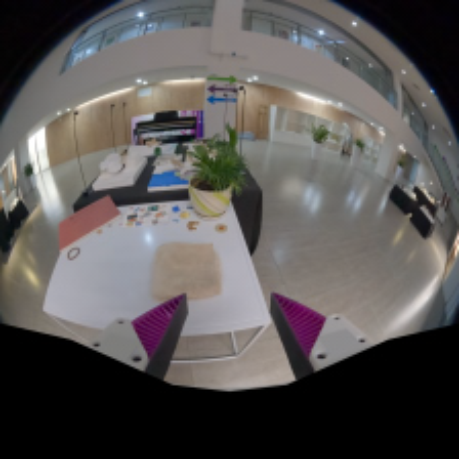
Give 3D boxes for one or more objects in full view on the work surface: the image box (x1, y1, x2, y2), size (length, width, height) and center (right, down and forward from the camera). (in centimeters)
1. beige cloth: [152, 242, 221, 301], [20.4, 19.7, 3.3], [-13.1, 12.4, 53.3] cm

